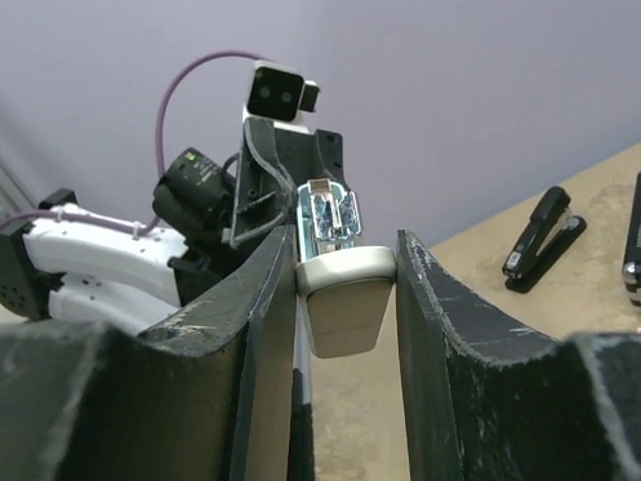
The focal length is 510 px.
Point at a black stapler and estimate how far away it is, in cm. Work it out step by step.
Position in the image: (553, 228)
Edges: (525, 229), (558, 258)
Size in pixels = √((558 - 525)² + (258 - 229)²) = 44 px
True size ≈ 6.0 cm
Depth = focal length × true size / size in pixels = 510 × 6.0 / 44 = 69.5 cm
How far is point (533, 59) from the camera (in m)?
0.800
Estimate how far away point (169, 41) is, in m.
0.731
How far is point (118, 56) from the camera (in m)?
0.731
